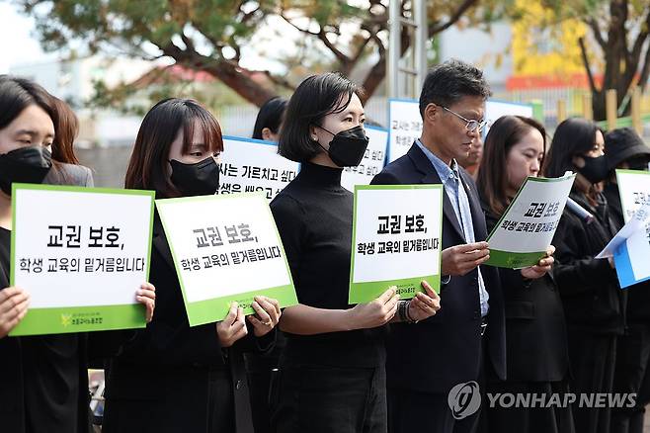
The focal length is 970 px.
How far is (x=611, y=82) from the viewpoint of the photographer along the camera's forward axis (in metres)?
14.8

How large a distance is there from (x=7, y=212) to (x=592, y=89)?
13.3 metres

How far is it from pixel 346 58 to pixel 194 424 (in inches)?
374

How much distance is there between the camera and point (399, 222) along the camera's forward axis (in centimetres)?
339

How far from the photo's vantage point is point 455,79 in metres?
4.02

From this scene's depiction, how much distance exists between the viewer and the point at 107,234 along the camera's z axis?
9.09 feet

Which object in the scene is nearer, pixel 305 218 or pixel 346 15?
pixel 305 218

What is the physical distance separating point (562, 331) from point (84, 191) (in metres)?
2.76

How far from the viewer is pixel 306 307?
10.7 ft

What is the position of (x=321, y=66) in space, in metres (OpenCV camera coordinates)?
(-0.05, -2.18, 14.09)

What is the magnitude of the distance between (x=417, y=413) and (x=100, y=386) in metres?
2.55

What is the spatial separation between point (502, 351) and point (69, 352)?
2.03 metres

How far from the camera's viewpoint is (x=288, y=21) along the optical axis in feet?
36.2

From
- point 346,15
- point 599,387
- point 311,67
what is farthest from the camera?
point 311,67

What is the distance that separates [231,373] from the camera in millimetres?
3158

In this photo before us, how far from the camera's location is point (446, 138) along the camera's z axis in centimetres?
400

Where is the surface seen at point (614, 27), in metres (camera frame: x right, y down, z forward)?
(4.37, -2.85, 14.59)

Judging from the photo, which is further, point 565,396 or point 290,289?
point 565,396

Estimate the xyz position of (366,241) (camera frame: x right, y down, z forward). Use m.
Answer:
(0.14, 0.08, 3.25)

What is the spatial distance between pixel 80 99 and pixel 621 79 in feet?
26.8

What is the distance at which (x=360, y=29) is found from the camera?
38.4ft

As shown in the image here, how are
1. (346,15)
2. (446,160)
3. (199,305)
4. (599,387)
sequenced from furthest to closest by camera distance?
(346,15) > (599,387) > (446,160) > (199,305)

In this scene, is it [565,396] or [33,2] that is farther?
[33,2]
